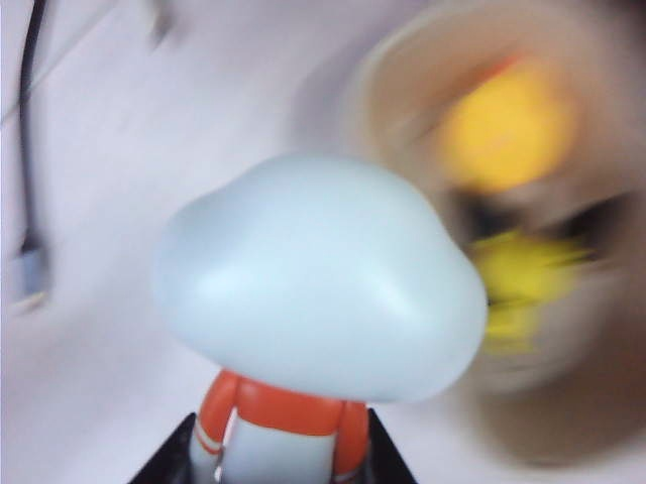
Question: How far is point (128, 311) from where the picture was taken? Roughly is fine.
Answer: 23 cm

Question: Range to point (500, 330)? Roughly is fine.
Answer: 21 cm

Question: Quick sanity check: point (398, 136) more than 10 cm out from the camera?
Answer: Yes

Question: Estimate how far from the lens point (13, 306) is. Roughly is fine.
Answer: 22 cm

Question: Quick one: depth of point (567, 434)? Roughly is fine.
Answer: 18 cm

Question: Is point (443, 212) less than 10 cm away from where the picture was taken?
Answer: No

